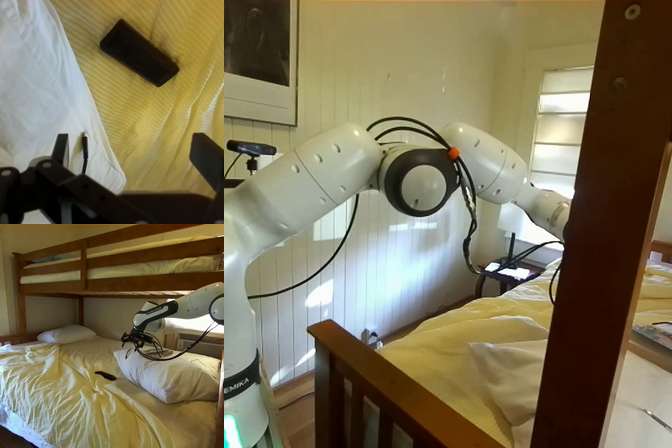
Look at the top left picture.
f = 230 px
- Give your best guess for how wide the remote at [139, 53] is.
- 5.3 cm
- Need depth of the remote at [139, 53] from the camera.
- 37.0 cm
